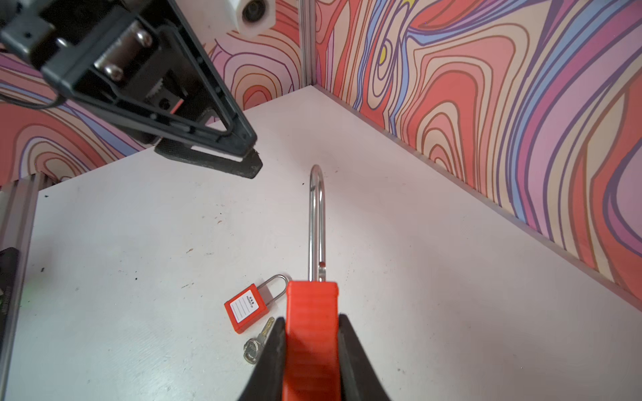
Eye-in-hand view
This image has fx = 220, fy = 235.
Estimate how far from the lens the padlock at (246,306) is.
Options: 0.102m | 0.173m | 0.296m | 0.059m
0.296m
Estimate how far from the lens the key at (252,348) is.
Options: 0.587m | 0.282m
0.282m
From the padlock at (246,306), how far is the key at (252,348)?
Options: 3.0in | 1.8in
1.8in
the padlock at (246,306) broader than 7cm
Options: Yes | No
No
